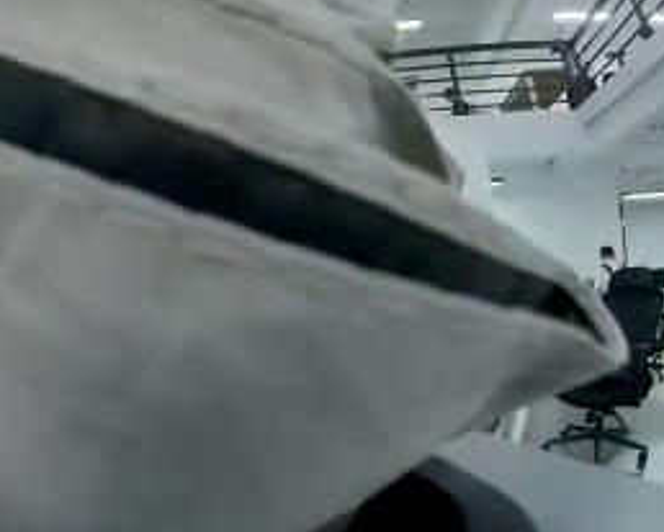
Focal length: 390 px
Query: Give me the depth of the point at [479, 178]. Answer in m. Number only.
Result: 2.719
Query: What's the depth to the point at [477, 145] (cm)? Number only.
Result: 276.3
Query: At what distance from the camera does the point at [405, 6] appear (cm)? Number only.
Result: 523.2
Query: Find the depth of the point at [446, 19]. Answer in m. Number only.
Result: 5.133
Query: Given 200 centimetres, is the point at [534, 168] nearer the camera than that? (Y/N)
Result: N
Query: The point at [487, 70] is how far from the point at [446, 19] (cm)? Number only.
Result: 180.4
